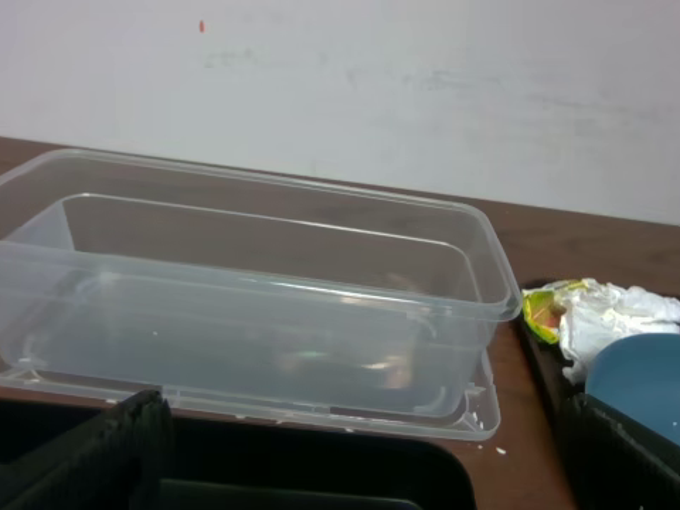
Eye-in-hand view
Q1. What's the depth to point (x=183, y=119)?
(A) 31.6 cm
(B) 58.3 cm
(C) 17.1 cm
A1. (B)

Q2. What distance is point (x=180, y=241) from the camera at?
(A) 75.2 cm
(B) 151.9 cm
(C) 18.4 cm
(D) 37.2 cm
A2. (D)

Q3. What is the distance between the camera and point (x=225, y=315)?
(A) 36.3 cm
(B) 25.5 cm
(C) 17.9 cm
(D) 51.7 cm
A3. (B)

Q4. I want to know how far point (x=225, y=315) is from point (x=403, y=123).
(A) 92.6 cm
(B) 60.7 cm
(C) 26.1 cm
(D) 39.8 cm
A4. (D)

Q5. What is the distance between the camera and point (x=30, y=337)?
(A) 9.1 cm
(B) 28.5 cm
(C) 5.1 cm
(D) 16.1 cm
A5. (B)

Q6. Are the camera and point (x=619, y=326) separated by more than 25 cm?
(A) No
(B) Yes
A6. (B)

